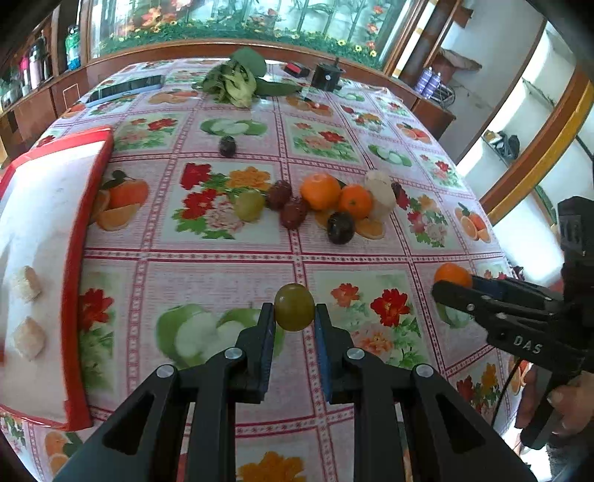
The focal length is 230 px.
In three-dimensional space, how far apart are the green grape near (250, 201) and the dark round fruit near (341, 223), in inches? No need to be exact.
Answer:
3 in.
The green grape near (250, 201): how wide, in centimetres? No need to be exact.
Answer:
2 cm.
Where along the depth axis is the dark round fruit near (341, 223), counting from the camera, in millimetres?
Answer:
187 mm.
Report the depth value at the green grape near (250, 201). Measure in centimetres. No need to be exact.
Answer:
18 cm.
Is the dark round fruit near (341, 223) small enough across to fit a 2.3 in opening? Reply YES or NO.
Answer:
YES.
